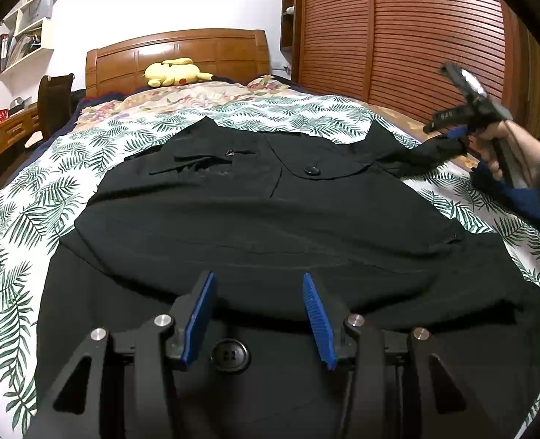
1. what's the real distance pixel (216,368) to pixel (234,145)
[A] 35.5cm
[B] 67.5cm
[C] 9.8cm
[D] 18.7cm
A
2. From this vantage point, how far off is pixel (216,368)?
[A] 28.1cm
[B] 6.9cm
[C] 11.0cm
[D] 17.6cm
C
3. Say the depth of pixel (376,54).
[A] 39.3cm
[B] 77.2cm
B
